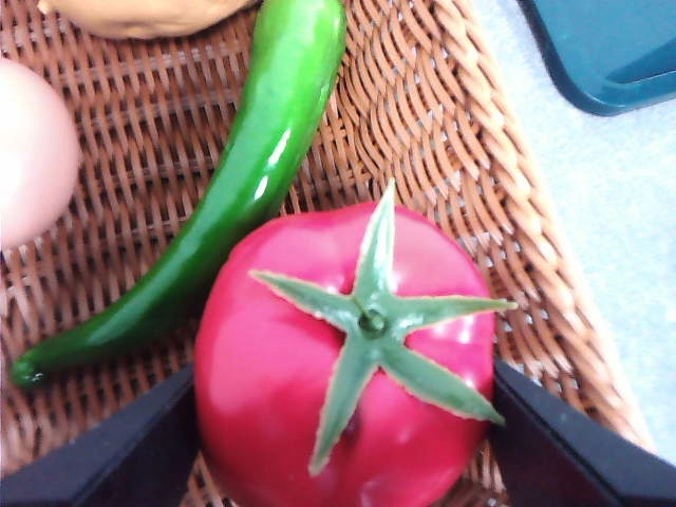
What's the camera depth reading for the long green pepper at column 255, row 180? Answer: about 15.1 centimetres
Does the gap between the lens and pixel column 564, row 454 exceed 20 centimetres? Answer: nope
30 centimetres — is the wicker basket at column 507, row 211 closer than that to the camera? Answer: yep
